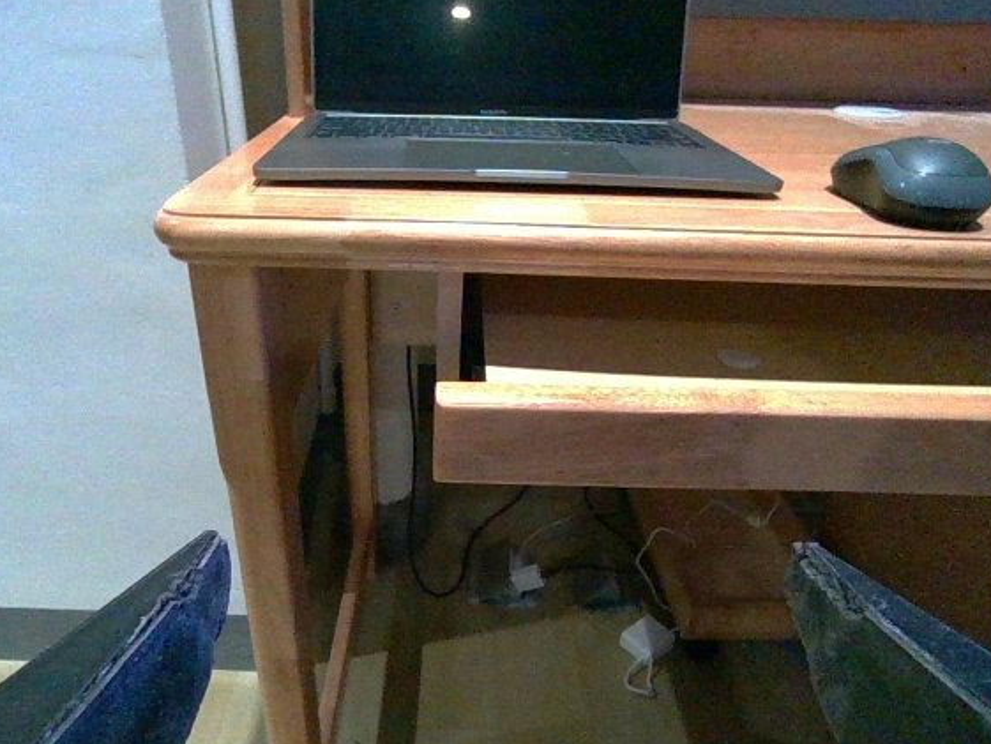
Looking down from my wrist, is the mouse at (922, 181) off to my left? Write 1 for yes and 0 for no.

0

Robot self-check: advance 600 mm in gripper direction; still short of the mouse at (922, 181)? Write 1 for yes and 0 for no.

0

